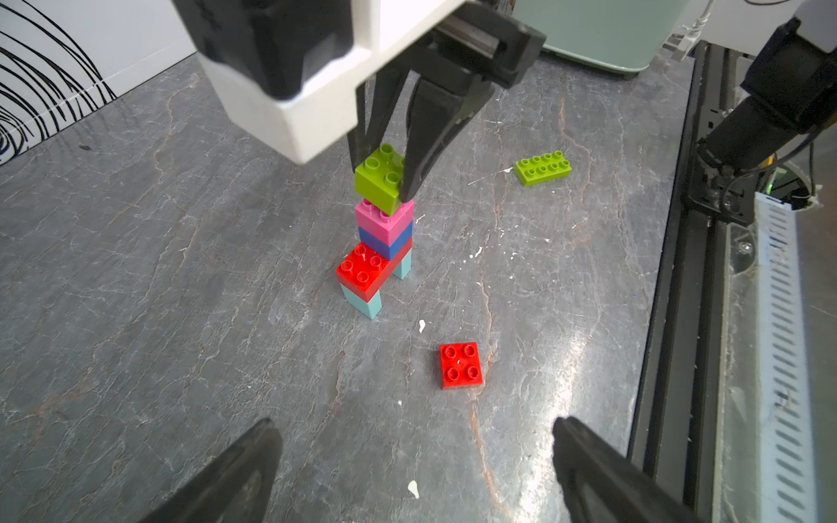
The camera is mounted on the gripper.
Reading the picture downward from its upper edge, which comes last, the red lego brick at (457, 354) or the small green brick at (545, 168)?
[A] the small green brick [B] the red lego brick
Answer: [B]
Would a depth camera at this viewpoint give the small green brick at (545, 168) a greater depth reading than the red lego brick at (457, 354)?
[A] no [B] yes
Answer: [B]
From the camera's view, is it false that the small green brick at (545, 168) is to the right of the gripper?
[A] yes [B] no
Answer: [B]
